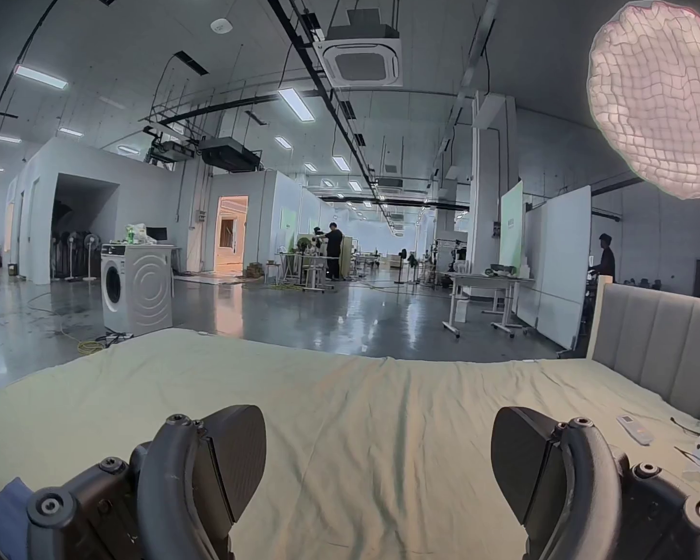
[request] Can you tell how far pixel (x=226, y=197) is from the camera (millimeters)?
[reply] Estimated at 7144 mm.
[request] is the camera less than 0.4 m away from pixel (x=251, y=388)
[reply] no
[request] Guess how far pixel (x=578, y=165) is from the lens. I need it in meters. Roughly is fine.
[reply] About 5.62 m from the camera.
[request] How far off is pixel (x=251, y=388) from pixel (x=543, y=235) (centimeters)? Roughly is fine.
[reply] Estimated: 383 cm.
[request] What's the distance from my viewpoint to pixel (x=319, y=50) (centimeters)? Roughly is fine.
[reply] Looks like 251 cm.
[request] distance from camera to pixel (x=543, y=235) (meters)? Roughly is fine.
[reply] Looks like 3.07 m.
